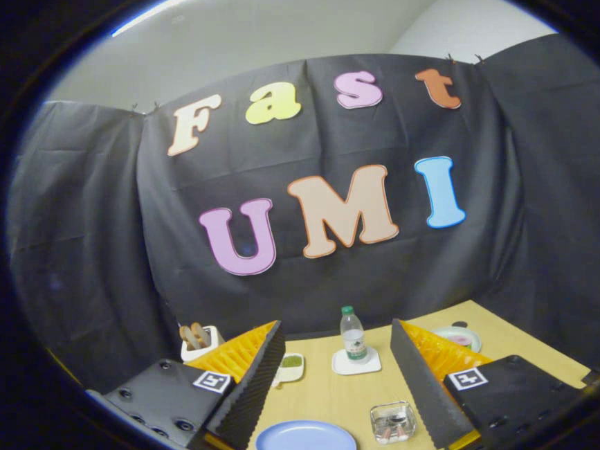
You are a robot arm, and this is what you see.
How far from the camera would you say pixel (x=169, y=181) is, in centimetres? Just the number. 86.5
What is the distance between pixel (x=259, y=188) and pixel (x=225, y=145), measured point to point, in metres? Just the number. 0.266
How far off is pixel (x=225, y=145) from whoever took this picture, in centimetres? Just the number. 83.0
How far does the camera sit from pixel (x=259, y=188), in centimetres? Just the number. 80.8
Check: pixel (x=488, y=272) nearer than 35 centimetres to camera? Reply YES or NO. NO.
